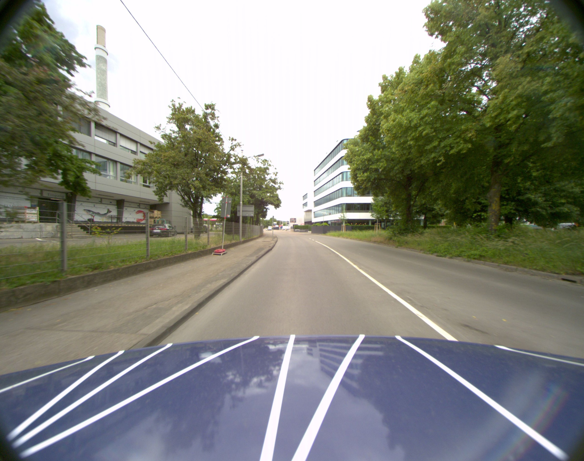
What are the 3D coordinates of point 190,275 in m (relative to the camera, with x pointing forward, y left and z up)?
(7.20, 3.61, -1.51)

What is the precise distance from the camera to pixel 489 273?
25.7 feet

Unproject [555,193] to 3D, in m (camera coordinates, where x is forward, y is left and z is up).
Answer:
(15.84, -20.23, 3.04)

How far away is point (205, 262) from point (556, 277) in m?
12.9

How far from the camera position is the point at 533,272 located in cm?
699

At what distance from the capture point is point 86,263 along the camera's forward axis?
223 inches

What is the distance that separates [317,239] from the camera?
30403 millimetres

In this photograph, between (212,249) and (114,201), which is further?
(114,201)

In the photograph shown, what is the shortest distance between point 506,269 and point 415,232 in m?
9.73

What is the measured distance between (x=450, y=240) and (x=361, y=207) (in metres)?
41.9

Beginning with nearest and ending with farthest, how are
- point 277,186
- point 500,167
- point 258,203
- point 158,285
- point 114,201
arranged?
point 158,285, point 500,167, point 114,201, point 258,203, point 277,186

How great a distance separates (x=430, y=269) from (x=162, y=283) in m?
10.0

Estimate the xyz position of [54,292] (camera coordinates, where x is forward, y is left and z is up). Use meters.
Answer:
(4.11, 4.77, -1.19)

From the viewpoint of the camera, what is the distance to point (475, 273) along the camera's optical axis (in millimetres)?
7978

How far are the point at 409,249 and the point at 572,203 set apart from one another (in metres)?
12.5

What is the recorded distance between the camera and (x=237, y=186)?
31932mm

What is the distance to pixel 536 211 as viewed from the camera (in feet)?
50.0

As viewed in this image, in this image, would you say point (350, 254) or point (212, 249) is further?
point (350, 254)

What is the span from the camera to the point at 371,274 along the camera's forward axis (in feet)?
26.2

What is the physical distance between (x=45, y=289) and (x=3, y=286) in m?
0.57

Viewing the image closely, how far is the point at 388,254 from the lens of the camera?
43.9ft

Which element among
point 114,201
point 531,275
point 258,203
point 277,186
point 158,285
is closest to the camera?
point 158,285

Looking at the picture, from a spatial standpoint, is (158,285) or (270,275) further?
(270,275)
